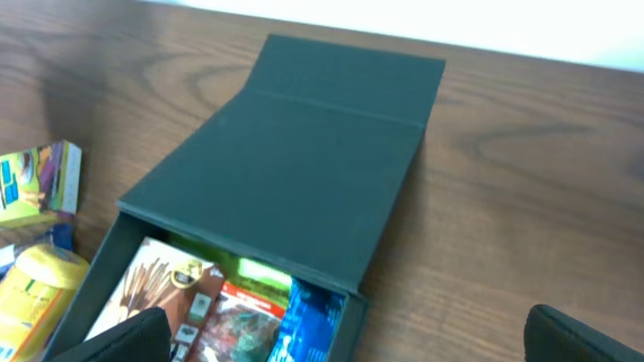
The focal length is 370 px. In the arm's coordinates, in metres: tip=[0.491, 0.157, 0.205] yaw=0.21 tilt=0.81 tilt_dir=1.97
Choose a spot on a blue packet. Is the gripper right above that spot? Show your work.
Blue packet: pixel (296, 361)
Where the gripper would land: (394, 339)
Error right in the picture ≈ -0.068 m
Error up in the picture ≈ -0.015 m
Picture right, in the arm's axes = (cos(yaw), sin(yaw)) = (cos(0.21), sin(0.21)) = (0.978, 0.208)
Picture up, in the arm's axes = (-sin(yaw), cos(yaw)) = (-0.208, 0.978)
Move = error right * picture right + error up * picture up = -0.068 * (0.978, 0.208) + (-0.015) * (-0.208, 0.978) = (-0.063, -0.029) m
Goal = tip + move = (0.491, 0.157) + (-0.063, -0.029) = (0.428, 0.128) m
Distance to move = sqrt((-0.063)^2 + (-0.029)^2) = 0.069 m
Lined up (within 0.02 m)? 0.069 >= 0.02, so no
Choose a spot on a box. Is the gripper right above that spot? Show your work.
Box: pixel (275, 186)
Where the gripper would land: (394, 339)
Error right in the picture ≈ -0.085 m
Error up in the picture ≈ 0.112 m
Picture right, in the arm's axes = (cos(yaw), sin(yaw)) = (cos(0.21), sin(0.21)) = (0.978, 0.208)
Picture up, in the arm's axes = (-sin(yaw), cos(yaw)) = (-0.208, 0.978)
Move = error right * picture right + error up * picture up = -0.085 * (0.978, 0.208) + 0.112 * (-0.208, 0.978) = (-0.106, 0.092) m
Goal = tip + move = (0.491, 0.157) + (-0.106, 0.092) = (0.385, 0.249) m
Distance to move = sqrt((-0.106)^2 + 0.092^2) = 0.140 m
Lined up (within 0.02 m)? 0.140 >= 0.02, so no
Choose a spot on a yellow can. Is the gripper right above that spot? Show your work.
Yellow can: pixel (33, 294)
Where the gripper would land: (394, 339)
Error right in the picture ≈ -0.299 m
Error up in the picture ≈ 0.031 m
Picture right, in the arm's axes = (cos(yaw), sin(yaw)) = (cos(0.21), sin(0.21)) = (0.978, 0.208)
Picture up, in the arm's axes = (-sin(yaw), cos(yaw)) = (-0.208, 0.978)
Move = error right * picture right + error up * picture up = -0.299 * (0.978, 0.208) + 0.031 * (-0.208, 0.978) = (-0.299, -0.032) m
Goal = tip + move = (0.491, 0.157) + (-0.299, -0.032) = (0.192, 0.125) m
Distance to move = sqrt((-0.299)^2 + (-0.032)^2) = 0.301 m
Lined up (within 0.02 m)? 0.301 >= 0.02, so no
